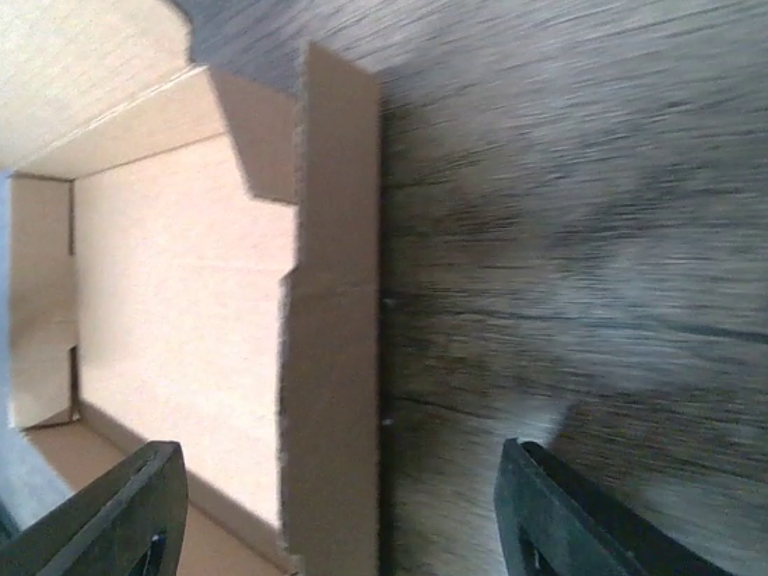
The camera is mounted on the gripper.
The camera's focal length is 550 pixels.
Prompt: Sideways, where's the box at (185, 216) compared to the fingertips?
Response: left 5.6cm

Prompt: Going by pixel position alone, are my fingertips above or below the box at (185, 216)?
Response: below

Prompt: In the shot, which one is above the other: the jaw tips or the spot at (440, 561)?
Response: the jaw tips

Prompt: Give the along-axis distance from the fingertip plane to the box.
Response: 11.2cm

